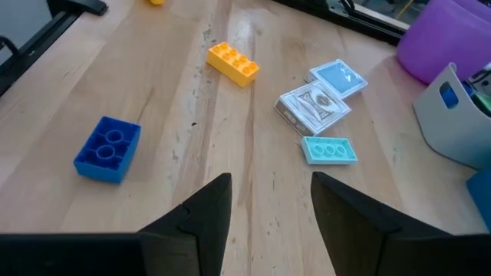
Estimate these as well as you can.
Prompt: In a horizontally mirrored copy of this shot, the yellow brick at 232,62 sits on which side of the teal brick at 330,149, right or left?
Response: right

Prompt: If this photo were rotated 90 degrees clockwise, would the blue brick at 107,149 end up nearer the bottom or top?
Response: top

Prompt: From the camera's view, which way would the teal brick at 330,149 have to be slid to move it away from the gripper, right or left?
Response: right

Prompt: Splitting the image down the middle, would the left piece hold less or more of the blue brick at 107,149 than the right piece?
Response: more

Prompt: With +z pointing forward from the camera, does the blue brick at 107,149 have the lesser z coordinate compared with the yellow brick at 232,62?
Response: yes

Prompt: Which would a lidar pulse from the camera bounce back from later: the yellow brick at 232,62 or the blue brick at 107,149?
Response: the yellow brick

